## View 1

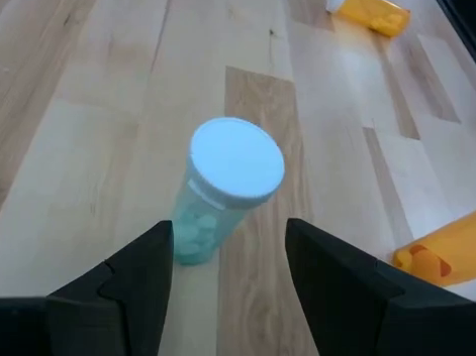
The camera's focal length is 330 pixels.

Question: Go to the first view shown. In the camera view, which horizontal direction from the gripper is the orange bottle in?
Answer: right

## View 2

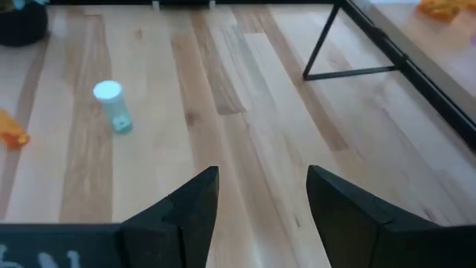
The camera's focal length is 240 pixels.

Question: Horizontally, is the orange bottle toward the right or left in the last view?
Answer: left

